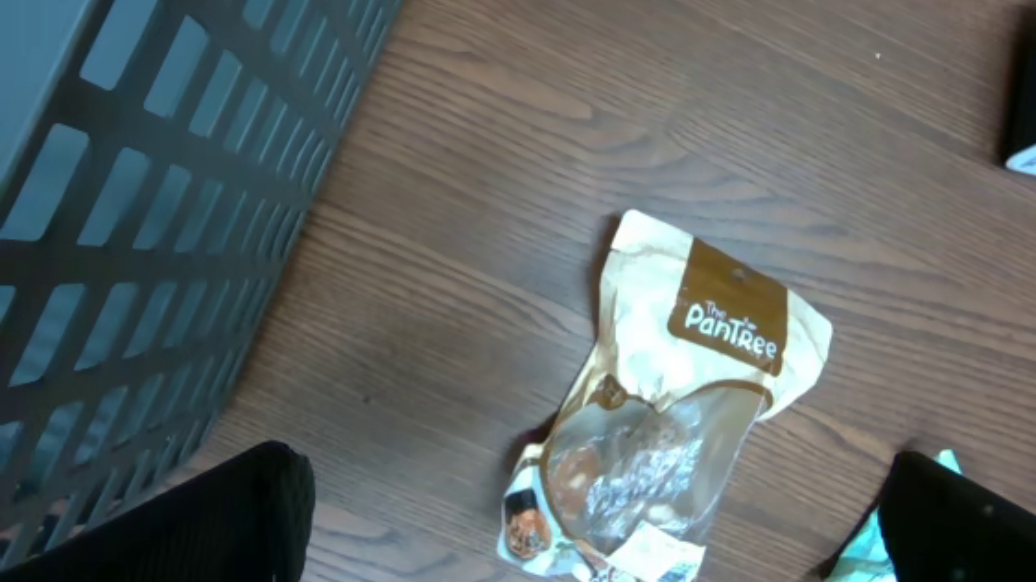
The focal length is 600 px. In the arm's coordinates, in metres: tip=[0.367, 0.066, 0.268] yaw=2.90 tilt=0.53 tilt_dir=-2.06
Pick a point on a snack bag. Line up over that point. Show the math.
Snack bag: pixel (710, 349)
Spot straight below the gripper: (522, 347)
Error right in the picture ≈ 0.101 m
Error up in the picture ≈ 0.003 m
Picture right, in the arm's axes = (cos(yaw), sin(yaw)) = (cos(2.90), sin(2.90)) = (-0.971, 0.239)
Picture up, in the arm's axes = (-sin(yaw), cos(yaw)) = (-0.239, -0.971)
Move = error right × picture right + error up × picture up = 0.101 × (-0.971, 0.239) + 0.003 × (-0.239, -0.971) = (-0.099, 0.021) m
Target = tip + move = (0.367, 0.066) + (-0.099, 0.021) = (0.268, 0.087) m
Length of the move = √((-0.099)² + 0.021²) = 0.101 m
Lined up already (within 0.02 m)? 0.101 ≥ 0.02, so no
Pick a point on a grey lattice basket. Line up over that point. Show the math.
Grey lattice basket: pixel (174, 120)
Spot straight below the gripper: (522, 347)
Error right in the picture ≈ -0.107 m
Error up in the picture ≈ 0.078 m
Picture right, in the arm's axes = (cos(yaw), sin(yaw)) = (cos(2.90), sin(2.90)) = (-0.971, 0.239)
Picture up, in the arm's axes = (-sin(yaw), cos(yaw)) = (-0.239, -0.971)
Move = error right × picture right + error up × picture up = -0.107 × (-0.971, 0.239) + 0.078 × (-0.239, -0.971) = (0.085, -0.101) m
Target = tip + move = (0.367, 0.066) + (0.085, -0.101) = (0.452, -0.035) m
Length of the move = √(0.085² + (-0.101)²) = 0.132 m
Lined up already (within 0.02 m)? 0.132 ≥ 0.02, so no
